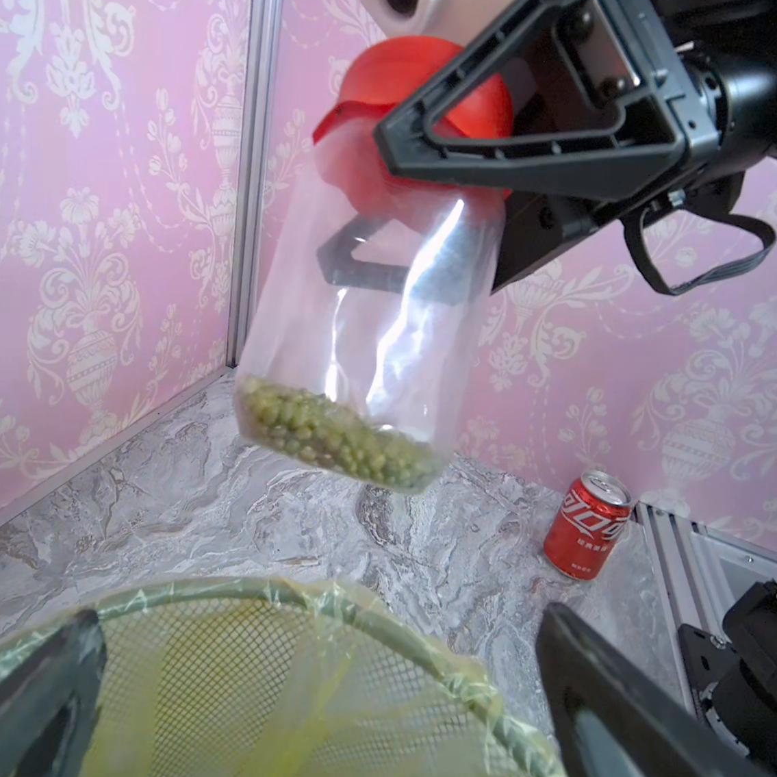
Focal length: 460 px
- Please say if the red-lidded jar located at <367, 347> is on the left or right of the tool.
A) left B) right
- B
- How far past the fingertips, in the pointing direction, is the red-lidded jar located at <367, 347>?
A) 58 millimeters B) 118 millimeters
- A
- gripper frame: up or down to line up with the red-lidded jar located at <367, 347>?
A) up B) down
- A
